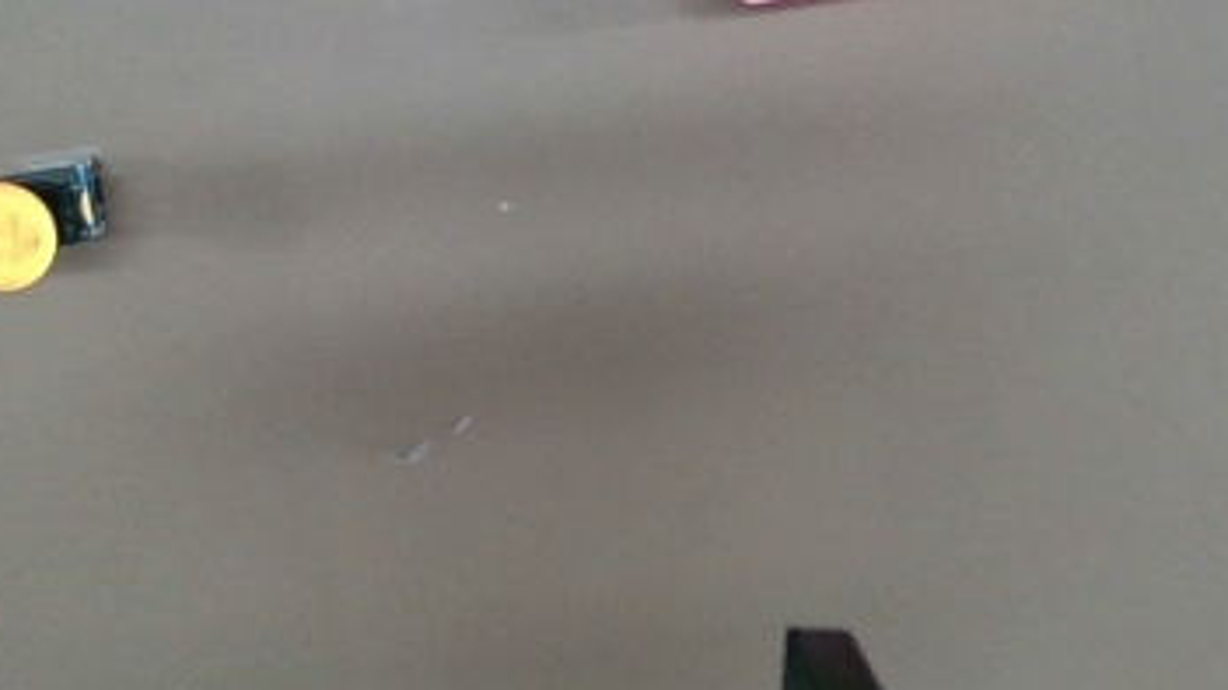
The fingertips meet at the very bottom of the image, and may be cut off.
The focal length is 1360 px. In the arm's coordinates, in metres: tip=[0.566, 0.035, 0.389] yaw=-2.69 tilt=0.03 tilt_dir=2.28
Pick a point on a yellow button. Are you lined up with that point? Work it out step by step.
Yellow button: pixel (1, 236)
Where the gripper would land: (444, 173)
Gap right in the picture ≈ -0.157 m
Gap up in the picture ≈ -0.009 m
Picture right, in the arm's axes = (cos(yaw), sin(yaw)) = (cos(-2.69), sin(-2.69)) = (-0.900, -0.436)
Picture up, in the arm's axes = (-sin(yaw), cos(yaw)) = (0.436, -0.900)
Move = gap right · picture right + gap up · picture up = -0.157 · (-0.900, -0.436) + (-0.009) · (0.436, -0.900) = (0.137, 0.077) m
New position = tip + move = (0.566, 0.035) + (0.137, 0.077) = (0.703, 0.112) m
Length of the move = √(0.137² + 0.077²) = 0.157 m
Lined up (within 0.02 m)? 0.157 ≥ 0.02, so no
